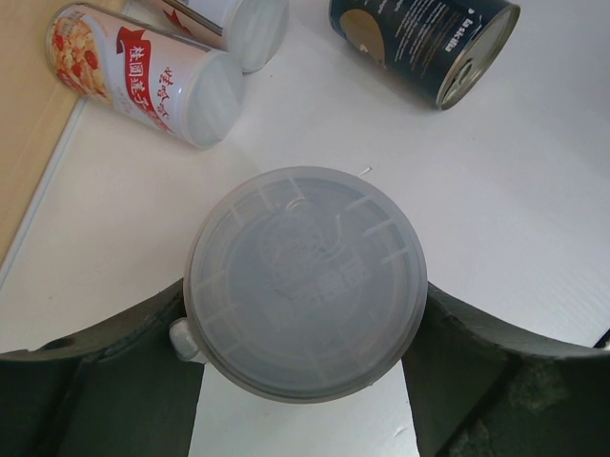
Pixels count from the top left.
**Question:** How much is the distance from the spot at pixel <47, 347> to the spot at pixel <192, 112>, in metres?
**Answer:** ~0.189 m.

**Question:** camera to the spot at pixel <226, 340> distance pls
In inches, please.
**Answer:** ~3.7 in.

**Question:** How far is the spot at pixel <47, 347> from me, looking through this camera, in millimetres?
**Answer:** ~75 mm.

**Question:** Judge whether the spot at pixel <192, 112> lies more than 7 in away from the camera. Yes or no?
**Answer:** Yes.

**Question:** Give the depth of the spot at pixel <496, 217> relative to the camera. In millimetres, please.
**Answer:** ~250 mm.

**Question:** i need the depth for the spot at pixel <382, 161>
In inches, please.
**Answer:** ~10.6 in.

